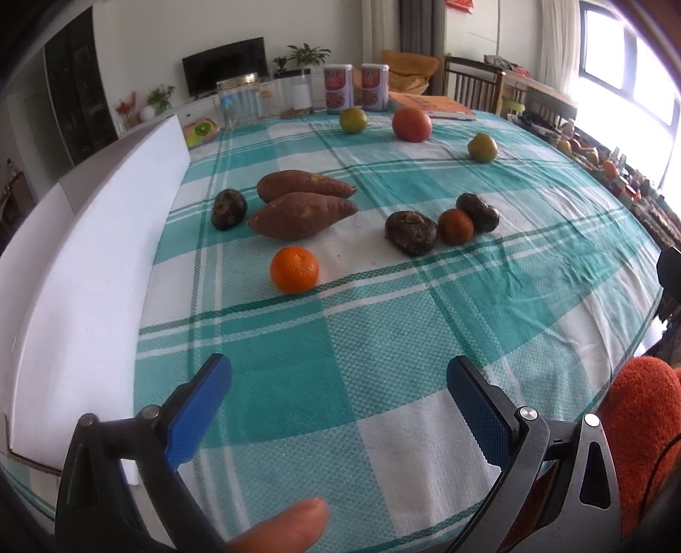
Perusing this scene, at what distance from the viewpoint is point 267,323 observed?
0.568ft

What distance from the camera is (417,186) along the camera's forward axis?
0.281m

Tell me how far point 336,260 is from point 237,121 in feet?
1.542

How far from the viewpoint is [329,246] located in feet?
0.712

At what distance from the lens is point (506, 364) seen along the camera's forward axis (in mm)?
140

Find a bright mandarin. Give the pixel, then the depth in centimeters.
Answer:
(295,269), 17.3 centimeters

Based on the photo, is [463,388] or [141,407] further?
[141,407]

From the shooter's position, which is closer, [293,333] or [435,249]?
[293,333]

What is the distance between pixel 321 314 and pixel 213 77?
298.0 cm

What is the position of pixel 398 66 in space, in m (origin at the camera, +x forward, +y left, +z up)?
(1.720, -0.545, 1.934)

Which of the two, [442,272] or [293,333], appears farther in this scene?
[442,272]

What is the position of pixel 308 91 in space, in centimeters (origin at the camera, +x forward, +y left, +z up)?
(46.7, 6.3, 41.9)

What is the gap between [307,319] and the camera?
0.173 meters

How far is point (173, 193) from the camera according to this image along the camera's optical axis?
0.294 metres

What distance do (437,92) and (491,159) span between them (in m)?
2.347

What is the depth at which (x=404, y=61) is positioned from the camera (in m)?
1.673

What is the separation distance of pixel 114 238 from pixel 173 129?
0.256 metres

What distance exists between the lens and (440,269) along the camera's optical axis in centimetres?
19.6
